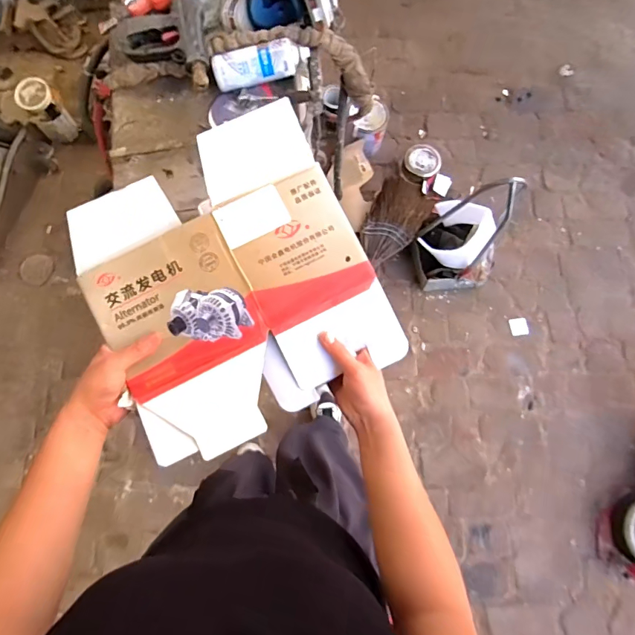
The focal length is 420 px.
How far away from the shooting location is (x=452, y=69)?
1.740m

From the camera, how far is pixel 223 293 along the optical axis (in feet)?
1.613

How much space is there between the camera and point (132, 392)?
486mm

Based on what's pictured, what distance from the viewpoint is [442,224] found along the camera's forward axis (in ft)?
4.874

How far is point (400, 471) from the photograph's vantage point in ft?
1.545

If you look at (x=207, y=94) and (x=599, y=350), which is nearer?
(x=207, y=94)

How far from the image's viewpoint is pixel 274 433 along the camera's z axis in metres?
1.410

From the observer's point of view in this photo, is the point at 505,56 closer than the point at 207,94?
No

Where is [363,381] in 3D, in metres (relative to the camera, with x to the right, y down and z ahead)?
(0.054, 0.074, 0.488)

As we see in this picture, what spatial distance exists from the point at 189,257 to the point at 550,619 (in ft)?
5.256

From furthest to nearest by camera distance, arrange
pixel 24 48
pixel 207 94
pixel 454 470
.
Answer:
pixel 24 48 > pixel 454 470 > pixel 207 94

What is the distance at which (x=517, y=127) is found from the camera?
1708 millimetres

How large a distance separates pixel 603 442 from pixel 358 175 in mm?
1299

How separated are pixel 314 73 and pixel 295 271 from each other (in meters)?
0.538

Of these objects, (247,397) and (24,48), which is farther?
(24,48)

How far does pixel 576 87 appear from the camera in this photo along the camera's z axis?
176.4cm

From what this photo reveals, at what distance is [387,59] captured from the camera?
176.1cm

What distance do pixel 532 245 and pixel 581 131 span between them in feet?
1.685

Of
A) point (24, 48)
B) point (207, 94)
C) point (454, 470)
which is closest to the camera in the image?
point (207, 94)

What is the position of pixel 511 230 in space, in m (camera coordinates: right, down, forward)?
(0.747, -0.337, 1.627)

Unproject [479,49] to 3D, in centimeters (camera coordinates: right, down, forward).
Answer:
(67.2, -110.9, 174.7)

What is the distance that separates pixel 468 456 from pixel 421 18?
178.1 centimetres

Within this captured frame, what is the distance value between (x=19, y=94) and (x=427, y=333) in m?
1.643
